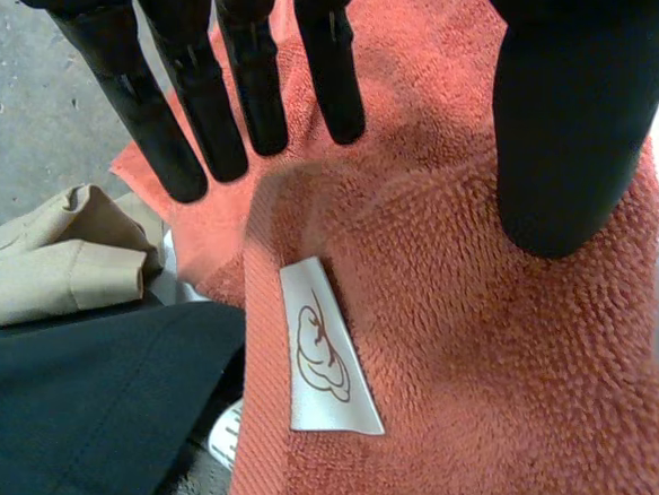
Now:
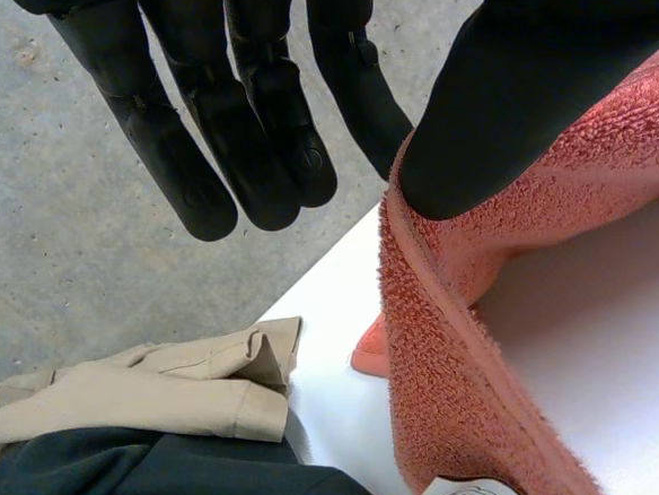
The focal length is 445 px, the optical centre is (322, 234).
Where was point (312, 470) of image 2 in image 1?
[173, 309]
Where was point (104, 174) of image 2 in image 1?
out of view
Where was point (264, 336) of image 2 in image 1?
[94, 188]
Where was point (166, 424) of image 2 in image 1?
out of view
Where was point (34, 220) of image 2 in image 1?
out of view
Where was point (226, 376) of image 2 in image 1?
[48, 242]
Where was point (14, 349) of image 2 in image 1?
out of view
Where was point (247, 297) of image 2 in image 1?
[106, 181]
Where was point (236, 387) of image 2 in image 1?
[62, 250]
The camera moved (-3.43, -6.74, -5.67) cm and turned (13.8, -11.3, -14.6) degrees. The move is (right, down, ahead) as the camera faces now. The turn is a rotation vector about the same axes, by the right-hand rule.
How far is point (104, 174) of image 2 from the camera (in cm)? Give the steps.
In image 1: out of view, so can't triangulate
Depth ≈ 51.4 cm
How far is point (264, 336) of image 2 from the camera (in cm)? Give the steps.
In image 1: (94, 188)
Lens distortion: small
Corrected for the turn = (94, 188) rotated by (-13.8, 11.3, 14.6) degrees = (201, 253)
Disparity in y = 253 - 336 = -83 px
Pixels from centre = 253 - 234 = 19 px
Depth = (focal length × move down - pixels from centre × move ahead) / disparity = (445 × (-6.74) - 19 × (-5.67)) / (-83) = (-2999.3 - (-107.73)) / (-83) = -2891.57 / (-83) = 34.8 cm
